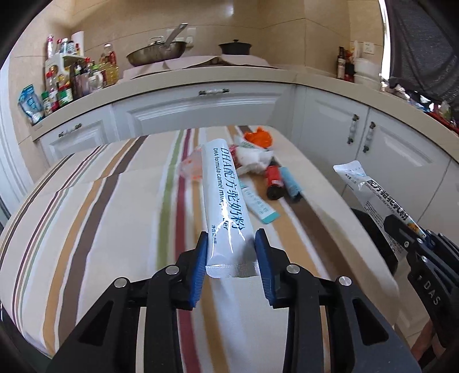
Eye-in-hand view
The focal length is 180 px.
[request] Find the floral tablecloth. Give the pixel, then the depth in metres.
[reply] I can't tell, because I don't see any floral tablecloth.
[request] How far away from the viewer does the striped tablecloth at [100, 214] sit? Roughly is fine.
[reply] 0.20 meters
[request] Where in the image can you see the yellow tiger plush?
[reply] This image doesn't seem to have a yellow tiger plush in it.
